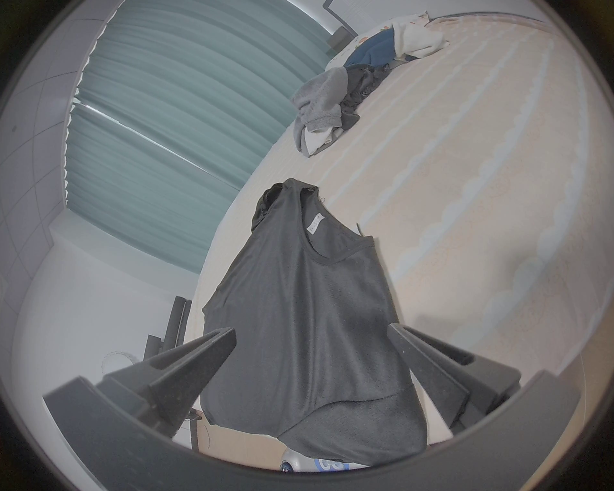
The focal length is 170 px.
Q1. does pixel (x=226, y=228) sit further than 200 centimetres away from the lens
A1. no

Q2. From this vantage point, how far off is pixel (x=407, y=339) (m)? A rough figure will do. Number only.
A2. 0.07

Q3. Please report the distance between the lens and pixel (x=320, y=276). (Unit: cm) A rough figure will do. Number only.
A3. 20

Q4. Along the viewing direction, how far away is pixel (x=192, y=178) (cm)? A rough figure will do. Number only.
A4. 146

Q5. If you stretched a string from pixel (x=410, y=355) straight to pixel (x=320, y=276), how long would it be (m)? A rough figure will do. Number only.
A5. 0.14

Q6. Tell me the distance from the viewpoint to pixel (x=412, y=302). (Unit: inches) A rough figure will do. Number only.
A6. 5

